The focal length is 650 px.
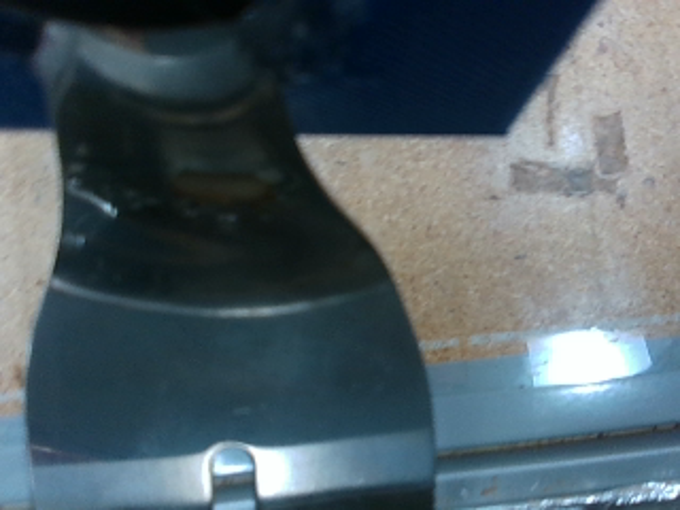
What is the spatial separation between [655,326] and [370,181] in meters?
0.122

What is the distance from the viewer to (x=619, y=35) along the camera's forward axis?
0.257 m

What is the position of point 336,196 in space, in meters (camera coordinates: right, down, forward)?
(-0.005, -0.022, 0.253)

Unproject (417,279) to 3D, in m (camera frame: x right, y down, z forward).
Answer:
(0.026, 0.011, 0.250)

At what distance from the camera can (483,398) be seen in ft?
0.587

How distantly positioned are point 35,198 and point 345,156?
4.77 inches

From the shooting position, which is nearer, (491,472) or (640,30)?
(491,472)

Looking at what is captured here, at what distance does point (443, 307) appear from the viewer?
0.819 feet

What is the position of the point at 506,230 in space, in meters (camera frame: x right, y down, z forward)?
(0.061, -0.008, 0.252)

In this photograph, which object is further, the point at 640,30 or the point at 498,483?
the point at 640,30

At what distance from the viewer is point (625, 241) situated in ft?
0.825

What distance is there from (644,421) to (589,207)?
0.331ft

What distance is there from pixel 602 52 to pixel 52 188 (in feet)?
0.724

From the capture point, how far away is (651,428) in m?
0.173

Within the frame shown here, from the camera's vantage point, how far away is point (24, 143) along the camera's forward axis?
255 millimetres

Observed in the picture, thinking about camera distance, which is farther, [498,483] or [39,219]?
[39,219]

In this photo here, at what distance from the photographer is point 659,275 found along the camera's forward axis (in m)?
0.251

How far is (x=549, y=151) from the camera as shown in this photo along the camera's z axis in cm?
25.4

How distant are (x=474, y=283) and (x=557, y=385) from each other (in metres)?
0.076

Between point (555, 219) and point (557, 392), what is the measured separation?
92 millimetres

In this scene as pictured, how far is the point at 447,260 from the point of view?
0.251 m
